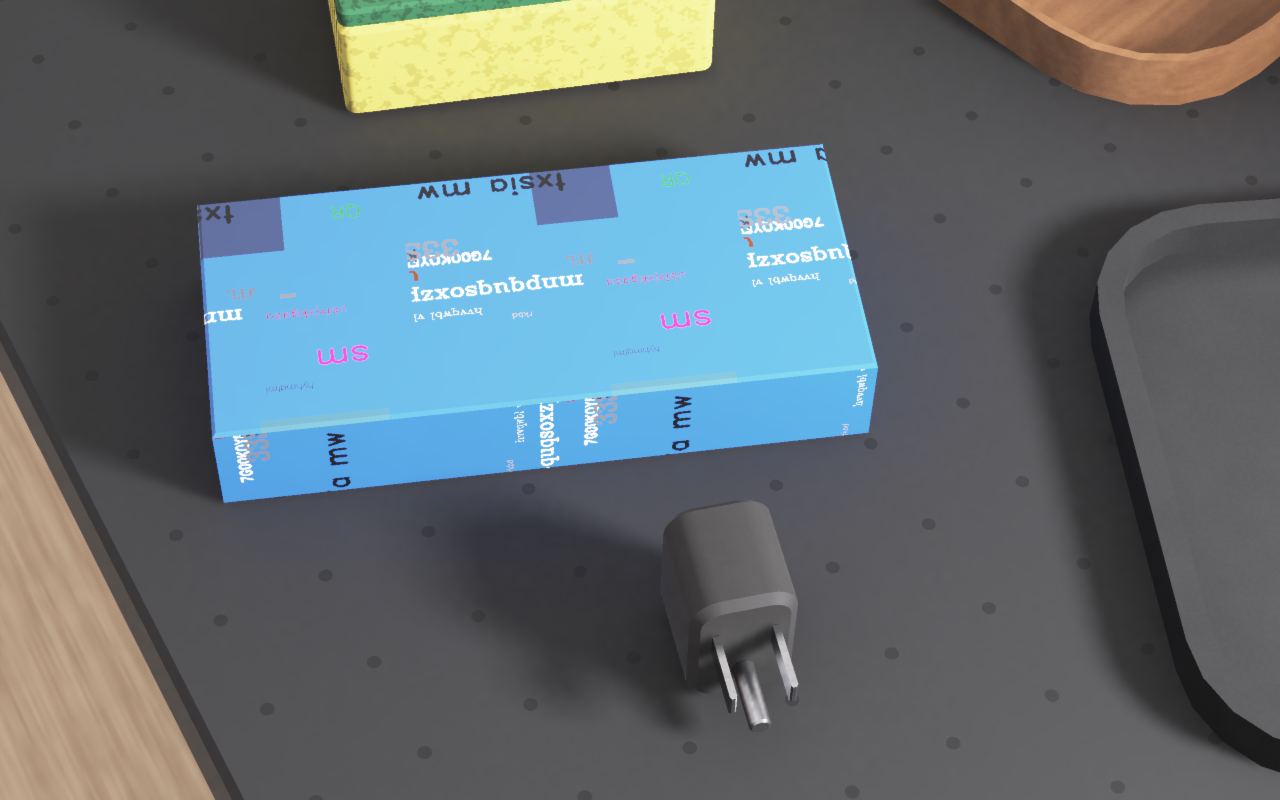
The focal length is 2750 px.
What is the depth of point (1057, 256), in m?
0.654
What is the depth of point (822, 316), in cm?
60.9
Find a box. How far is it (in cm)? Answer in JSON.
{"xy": [530, 322], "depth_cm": 60.7}
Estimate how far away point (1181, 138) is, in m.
0.678
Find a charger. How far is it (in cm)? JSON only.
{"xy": [730, 603], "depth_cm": 55.4}
